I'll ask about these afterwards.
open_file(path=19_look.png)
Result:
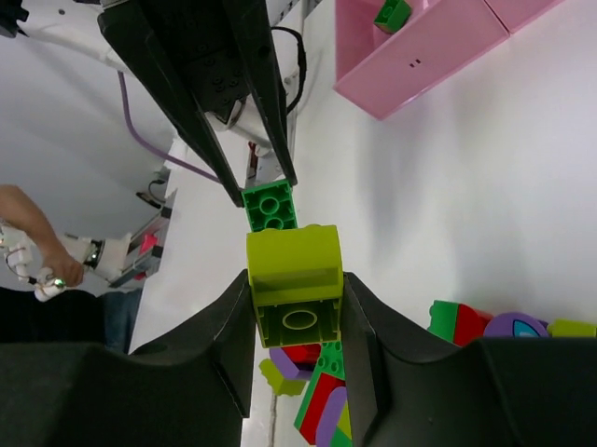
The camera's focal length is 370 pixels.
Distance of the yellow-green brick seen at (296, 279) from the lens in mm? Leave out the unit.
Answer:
122
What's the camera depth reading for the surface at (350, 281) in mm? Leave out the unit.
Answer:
130
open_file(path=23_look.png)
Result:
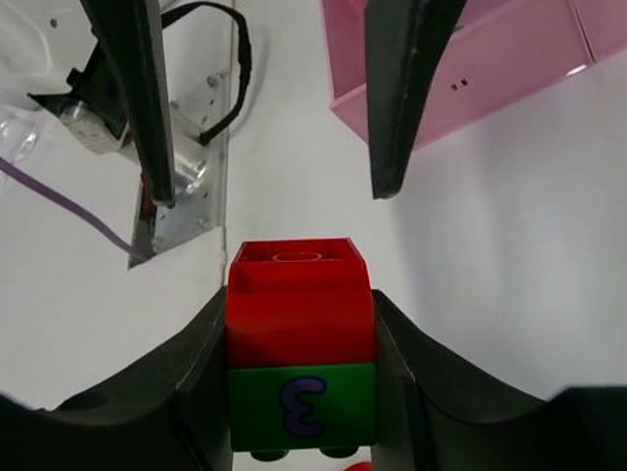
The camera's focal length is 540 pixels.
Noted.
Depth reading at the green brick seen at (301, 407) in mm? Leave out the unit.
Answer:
113
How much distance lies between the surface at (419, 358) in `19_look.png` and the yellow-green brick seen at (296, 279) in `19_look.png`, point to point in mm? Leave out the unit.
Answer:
62
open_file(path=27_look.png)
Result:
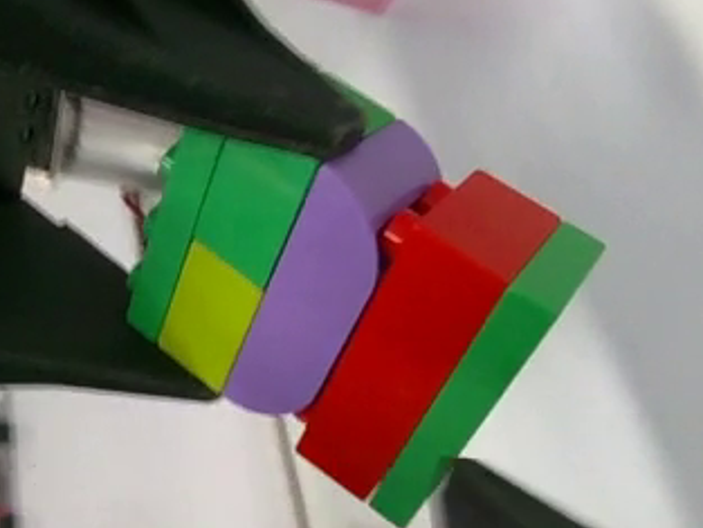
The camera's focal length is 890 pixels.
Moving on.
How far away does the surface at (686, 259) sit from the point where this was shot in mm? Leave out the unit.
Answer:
283
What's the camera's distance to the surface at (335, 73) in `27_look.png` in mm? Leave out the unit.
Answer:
468
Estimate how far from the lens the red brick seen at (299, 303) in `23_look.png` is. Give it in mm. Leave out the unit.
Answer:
115
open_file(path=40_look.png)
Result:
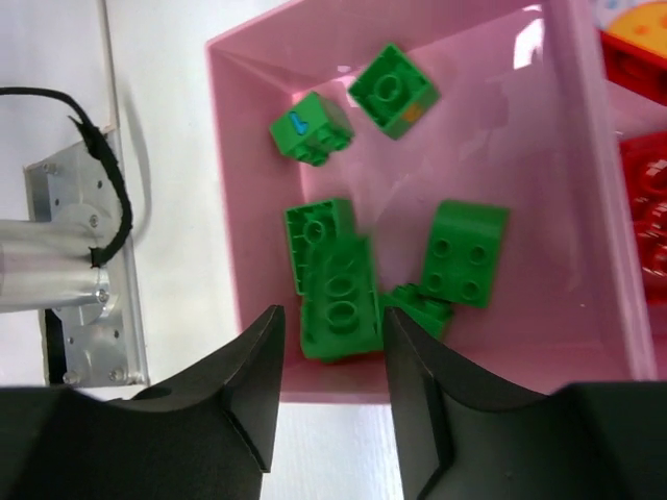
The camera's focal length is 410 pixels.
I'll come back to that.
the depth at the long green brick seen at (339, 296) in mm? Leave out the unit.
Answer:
181
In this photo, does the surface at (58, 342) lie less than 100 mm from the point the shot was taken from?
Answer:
no
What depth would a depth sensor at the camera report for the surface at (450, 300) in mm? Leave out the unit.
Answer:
189
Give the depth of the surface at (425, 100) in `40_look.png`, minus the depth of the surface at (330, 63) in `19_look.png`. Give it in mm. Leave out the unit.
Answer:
-352
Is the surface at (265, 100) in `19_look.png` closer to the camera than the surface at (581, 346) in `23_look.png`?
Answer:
yes
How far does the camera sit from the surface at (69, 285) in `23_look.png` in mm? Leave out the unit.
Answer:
598
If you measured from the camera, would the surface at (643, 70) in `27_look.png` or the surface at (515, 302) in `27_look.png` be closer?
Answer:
surface at (515, 302) in `27_look.png`
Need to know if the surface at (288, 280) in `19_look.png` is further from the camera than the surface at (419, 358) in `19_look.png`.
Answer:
yes
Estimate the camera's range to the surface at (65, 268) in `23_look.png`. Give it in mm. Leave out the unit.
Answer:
619
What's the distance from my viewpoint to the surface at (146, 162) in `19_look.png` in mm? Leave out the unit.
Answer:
1368
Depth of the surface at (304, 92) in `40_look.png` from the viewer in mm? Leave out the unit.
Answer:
233
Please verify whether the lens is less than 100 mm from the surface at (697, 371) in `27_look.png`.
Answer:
no
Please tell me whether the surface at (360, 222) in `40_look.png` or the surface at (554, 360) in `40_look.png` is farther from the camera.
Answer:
surface at (360, 222) in `40_look.png`
